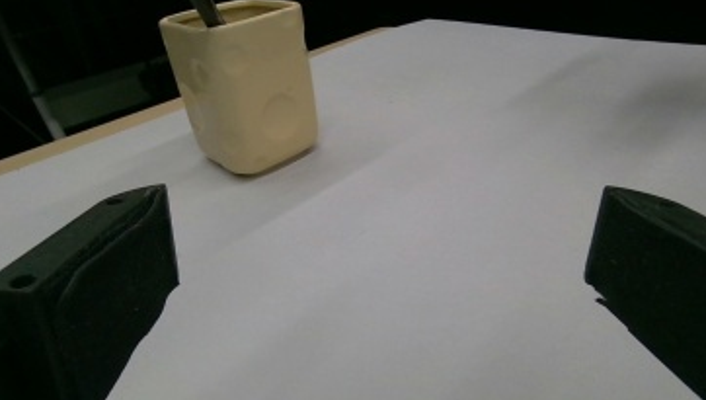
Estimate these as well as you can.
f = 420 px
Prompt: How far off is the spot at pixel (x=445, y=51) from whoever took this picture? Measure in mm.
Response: It's about 557 mm away.

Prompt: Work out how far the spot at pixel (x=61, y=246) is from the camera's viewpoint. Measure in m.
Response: Around 0.066 m.

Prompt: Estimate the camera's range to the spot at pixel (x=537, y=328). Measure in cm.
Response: Around 19.2 cm.

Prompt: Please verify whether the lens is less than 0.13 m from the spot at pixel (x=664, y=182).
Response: No.

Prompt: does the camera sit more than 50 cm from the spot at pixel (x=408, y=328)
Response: No.

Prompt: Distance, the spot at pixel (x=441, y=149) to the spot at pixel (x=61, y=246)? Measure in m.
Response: roughly 0.299 m

